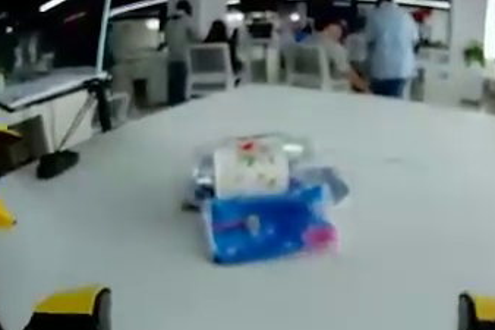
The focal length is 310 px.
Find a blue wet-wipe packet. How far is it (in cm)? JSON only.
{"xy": [251, 229], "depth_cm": 33.0}
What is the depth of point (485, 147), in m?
0.61
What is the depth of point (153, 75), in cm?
410.1
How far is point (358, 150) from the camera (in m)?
0.58
